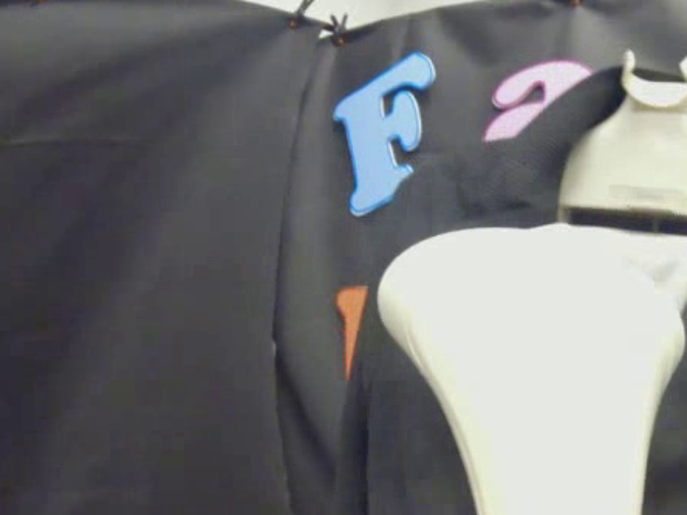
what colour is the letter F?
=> The letter F is blue.
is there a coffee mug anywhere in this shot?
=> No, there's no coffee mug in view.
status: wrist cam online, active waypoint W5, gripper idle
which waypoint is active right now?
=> The active waypoint is W5.
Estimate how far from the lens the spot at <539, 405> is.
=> about 10.8 cm
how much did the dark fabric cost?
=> Can't tell from a photo.
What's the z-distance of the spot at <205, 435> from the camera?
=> about 91.2 cm
